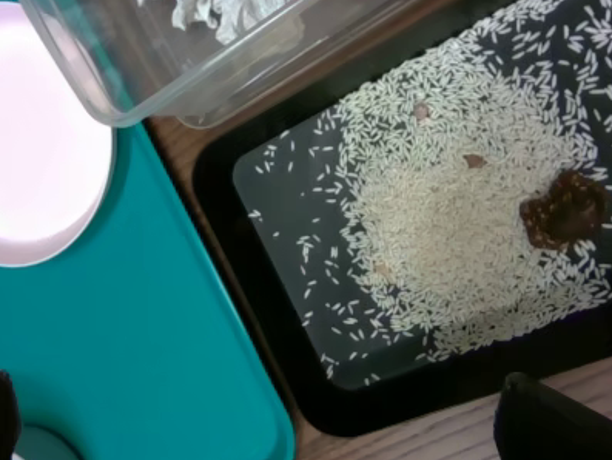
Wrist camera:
From this vantage point, how far off is the spot at <543, 169>?
=> 28.2 centimetres.
The spot at <188, 40>: less than 69 centimetres from camera? True or false?
=> True.
The spot at <461, 392> or the spot at <76, 451>: which one is farther away from the camera?
=> The spot at <76, 451>.
From where this photo was taken, how far away is the spot at <279, 209>?
=> 31.8 centimetres.
Looking at this photo, what's the depth of the spot at <65, 2>?
=> 25.6 centimetres.
how far away is the spot at <543, 169> from the spot at <65, 2>
=> 27.5 centimetres.
Depth of the spot at <218, 127> from the viewer?
=> 31.9 centimetres.
